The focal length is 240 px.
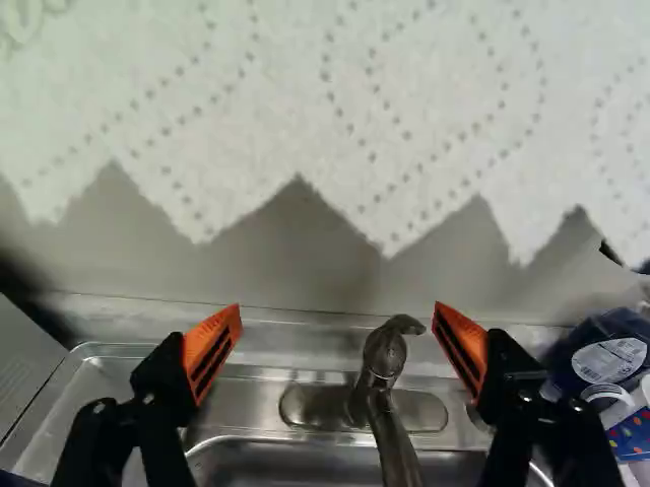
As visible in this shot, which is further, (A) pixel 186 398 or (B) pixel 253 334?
(B) pixel 253 334

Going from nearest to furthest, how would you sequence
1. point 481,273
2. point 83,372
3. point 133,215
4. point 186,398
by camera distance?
1. point 186,398
2. point 133,215
3. point 481,273
4. point 83,372

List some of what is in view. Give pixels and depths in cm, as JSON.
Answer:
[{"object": "tap", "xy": [386, 355], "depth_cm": 25.8}]

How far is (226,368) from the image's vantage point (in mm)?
411

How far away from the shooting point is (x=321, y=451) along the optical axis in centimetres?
34.4

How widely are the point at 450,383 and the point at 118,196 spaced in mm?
553

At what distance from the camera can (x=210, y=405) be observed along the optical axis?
1.212 ft

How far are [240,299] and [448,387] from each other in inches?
14.98

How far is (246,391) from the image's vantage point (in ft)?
1.276

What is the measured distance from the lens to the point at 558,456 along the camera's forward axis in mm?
98

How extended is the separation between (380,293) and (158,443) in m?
0.314

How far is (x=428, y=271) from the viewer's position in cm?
33.7

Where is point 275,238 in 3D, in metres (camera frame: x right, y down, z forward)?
(-0.073, -0.018, 0.306)

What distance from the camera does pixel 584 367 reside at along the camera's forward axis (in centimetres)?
35.0

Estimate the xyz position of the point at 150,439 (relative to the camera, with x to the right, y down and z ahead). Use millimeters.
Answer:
(-68, 70, 89)

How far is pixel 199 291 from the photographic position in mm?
377

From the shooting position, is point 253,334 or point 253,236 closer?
point 253,236

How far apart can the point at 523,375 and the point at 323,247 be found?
0.771ft
